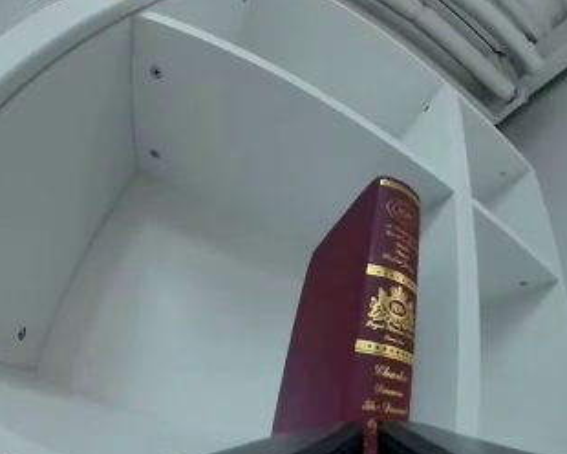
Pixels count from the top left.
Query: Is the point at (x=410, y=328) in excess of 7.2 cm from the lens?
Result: yes
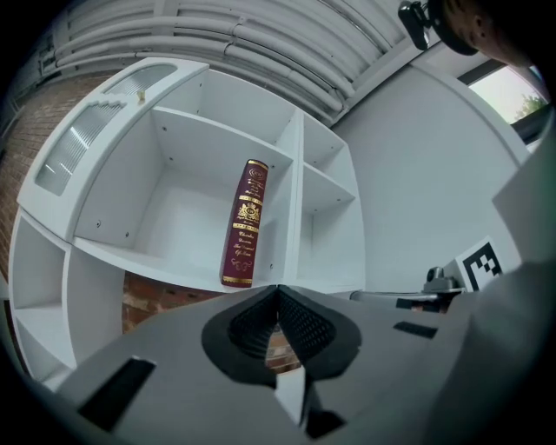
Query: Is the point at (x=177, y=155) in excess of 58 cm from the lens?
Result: no
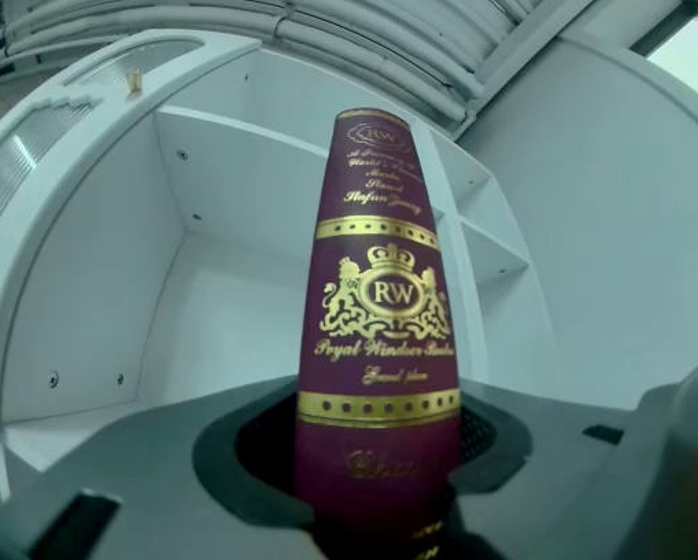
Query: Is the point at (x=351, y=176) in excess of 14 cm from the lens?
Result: no
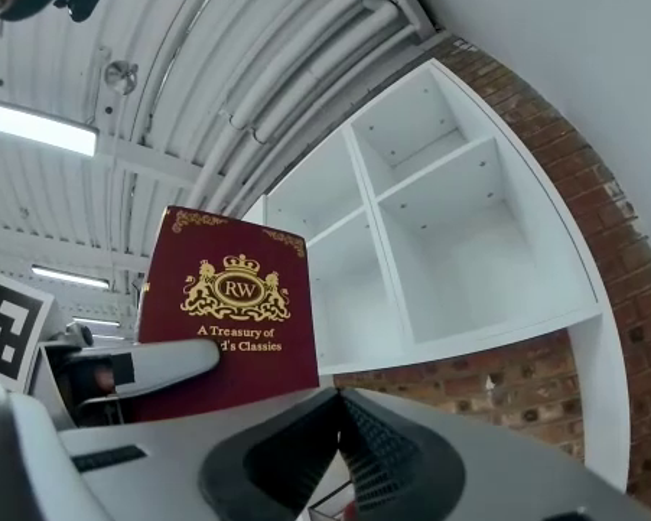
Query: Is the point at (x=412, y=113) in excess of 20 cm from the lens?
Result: yes
